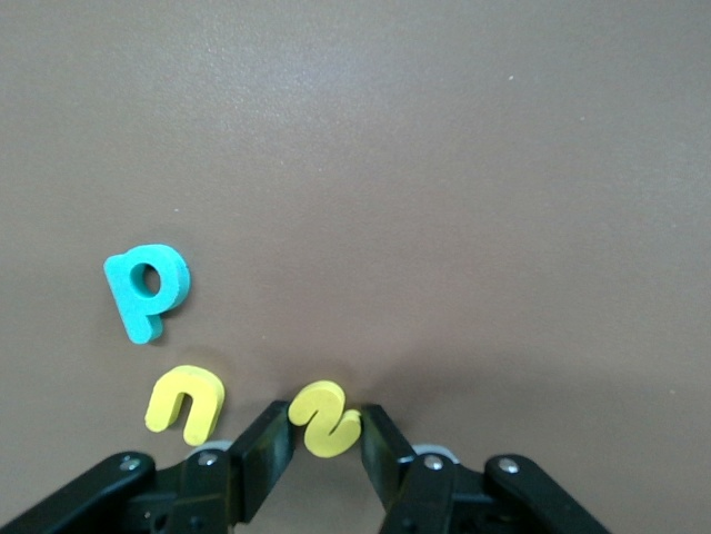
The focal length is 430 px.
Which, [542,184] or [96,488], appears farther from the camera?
[542,184]

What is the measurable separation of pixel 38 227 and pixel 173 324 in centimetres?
6.0

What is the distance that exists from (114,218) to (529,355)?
0.503 ft

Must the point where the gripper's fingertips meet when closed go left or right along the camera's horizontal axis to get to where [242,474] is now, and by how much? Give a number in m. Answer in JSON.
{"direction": "left", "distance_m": 0.019}

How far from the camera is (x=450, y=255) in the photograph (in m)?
0.147

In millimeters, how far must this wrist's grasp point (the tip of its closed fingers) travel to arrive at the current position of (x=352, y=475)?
20

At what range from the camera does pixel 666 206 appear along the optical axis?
14.3 cm

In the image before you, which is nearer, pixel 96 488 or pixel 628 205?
pixel 96 488

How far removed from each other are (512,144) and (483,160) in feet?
0.036

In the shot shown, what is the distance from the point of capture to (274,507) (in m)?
0.156

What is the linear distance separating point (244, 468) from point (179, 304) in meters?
0.064

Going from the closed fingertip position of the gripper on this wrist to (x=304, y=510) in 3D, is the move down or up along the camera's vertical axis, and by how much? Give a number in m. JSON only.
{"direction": "down", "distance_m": 0.028}

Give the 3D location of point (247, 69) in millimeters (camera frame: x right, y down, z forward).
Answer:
(-38, -68, 147)

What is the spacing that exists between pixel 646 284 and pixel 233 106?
0.504 ft

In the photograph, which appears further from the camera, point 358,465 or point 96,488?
point 358,465

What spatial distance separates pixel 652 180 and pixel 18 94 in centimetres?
22.2

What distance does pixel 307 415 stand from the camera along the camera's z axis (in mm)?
143

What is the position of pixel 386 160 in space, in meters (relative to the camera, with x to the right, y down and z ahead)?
(0.009, -0.037, 0.146)

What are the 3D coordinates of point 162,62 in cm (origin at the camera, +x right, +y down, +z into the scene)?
(-6.8, -7.1, 14.8)

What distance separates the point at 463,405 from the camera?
150 mm

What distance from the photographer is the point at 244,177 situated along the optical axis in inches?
5.86

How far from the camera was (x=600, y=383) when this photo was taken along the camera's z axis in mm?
148

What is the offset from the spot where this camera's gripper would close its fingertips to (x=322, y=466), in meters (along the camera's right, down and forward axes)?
(-0.002, 0.011, -0.010)

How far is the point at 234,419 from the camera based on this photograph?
6.07 inches

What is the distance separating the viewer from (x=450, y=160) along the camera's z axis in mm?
145
